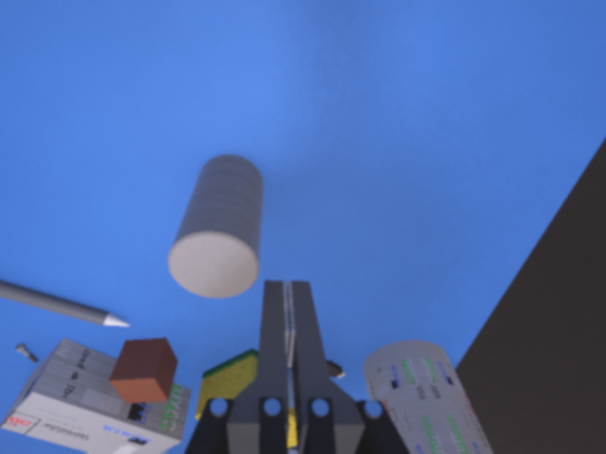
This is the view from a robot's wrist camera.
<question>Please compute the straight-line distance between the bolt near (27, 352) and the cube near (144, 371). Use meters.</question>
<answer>0.110 metres</answer>
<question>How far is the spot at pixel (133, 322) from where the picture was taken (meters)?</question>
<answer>0.235 metres</answer>
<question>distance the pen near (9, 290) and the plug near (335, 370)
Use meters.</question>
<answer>0.245 metres</answer>
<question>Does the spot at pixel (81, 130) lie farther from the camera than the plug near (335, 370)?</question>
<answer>No</answer>
